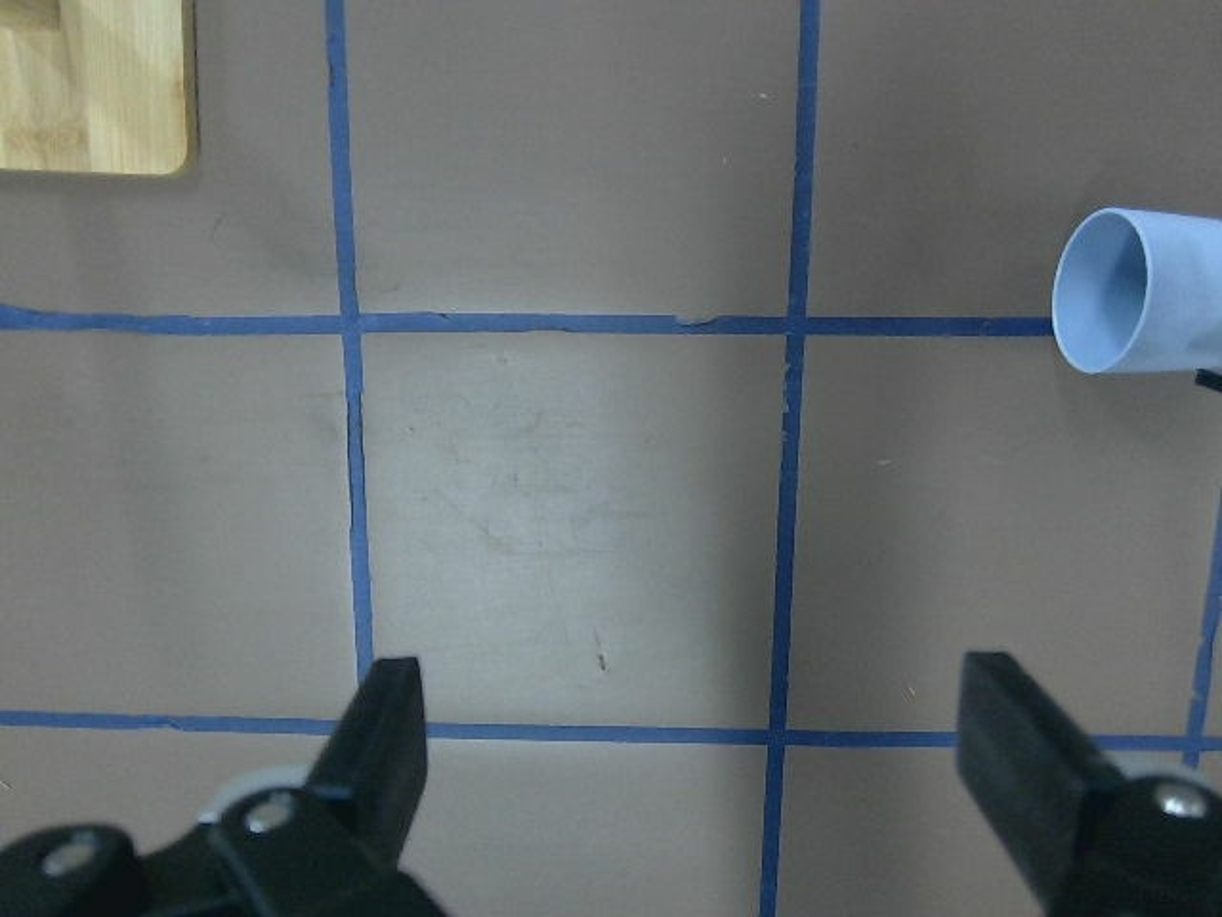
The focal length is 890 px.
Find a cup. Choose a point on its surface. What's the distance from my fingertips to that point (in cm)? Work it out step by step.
Where the fingertips would meet: at (691, 672), depth ≈ 15.9 cm
Cup: at (1156, 310), depth ≈ 39.4 cm
Ahead = object depth - fingertip depth = 39.4 - 15.9 = 23.5 cm
Right of the fingertips ≈ 22.2 cm
Down from the fingertips ≈ -10.3 cm
Distance = √(ahead² + right² + down²) = √(23.5² + 22.2² + (-10.3)²) = 33.9 cm
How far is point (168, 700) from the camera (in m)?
0.528
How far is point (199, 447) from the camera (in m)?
0.498
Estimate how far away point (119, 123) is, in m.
0.458
